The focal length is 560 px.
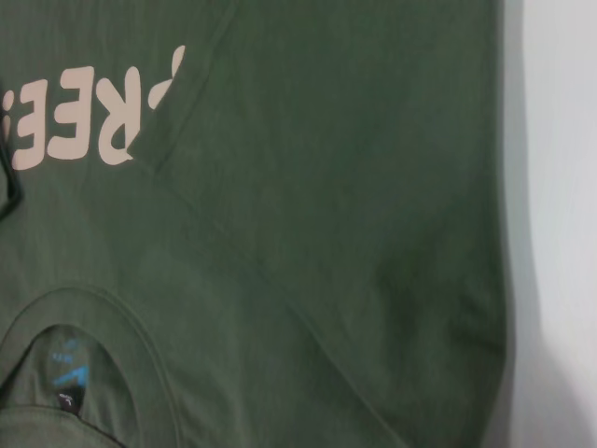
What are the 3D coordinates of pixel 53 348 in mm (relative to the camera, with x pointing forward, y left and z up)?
(319, 140, -69)

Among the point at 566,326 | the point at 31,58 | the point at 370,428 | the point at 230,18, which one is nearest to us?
the point at 566,326

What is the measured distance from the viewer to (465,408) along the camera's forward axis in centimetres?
18.9

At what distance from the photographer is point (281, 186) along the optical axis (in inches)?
9.39

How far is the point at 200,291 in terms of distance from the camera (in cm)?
26.0

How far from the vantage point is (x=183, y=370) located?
26.1 cm

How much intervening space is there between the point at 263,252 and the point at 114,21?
16.8 cm

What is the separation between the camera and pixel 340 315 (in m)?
0.216

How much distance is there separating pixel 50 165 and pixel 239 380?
18.3cm

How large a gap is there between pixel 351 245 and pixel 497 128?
6.7cm

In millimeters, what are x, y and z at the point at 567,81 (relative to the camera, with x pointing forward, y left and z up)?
(181, -84, 46)

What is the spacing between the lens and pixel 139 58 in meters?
0.299

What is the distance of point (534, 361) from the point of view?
0.181m

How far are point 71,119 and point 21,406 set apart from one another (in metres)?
0.168

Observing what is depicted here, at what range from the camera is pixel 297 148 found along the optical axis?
0.773ft

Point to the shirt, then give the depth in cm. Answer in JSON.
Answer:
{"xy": [354, 187], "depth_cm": 21.7}

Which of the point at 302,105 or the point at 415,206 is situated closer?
the point at 415,206

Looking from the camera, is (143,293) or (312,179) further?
(143,293)
